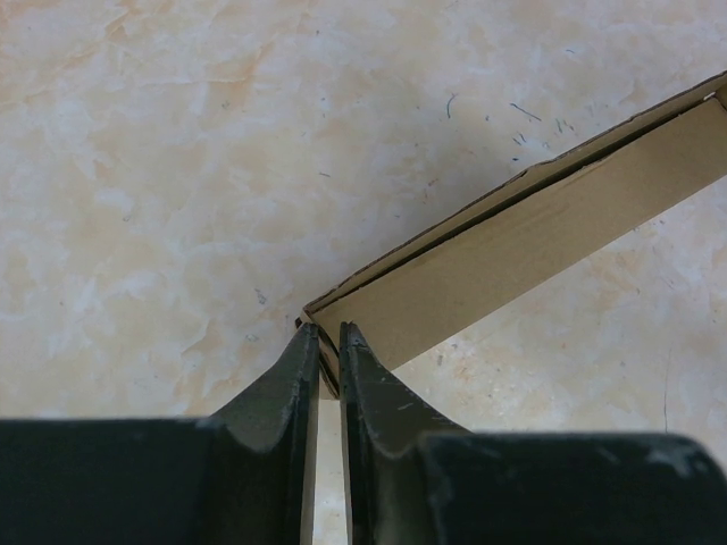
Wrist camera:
(1) How much more must the gripper move forward for its fingers to be level with the box @ [584, 195]?
Solution: approximately 5.7 cm
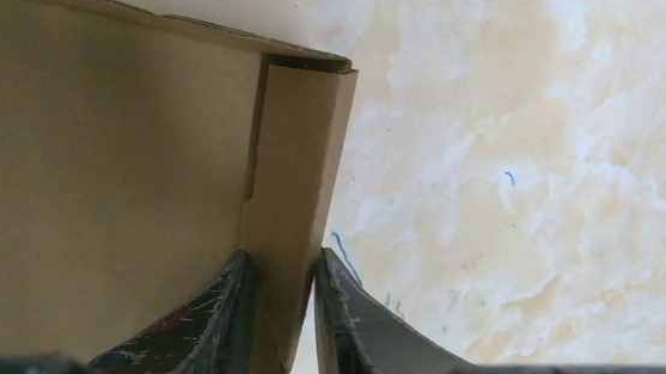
(2) How much more must the gripper move forward for its fingers to be level with the box @ [60, 141]?
Solution: approximately 1.3 cm
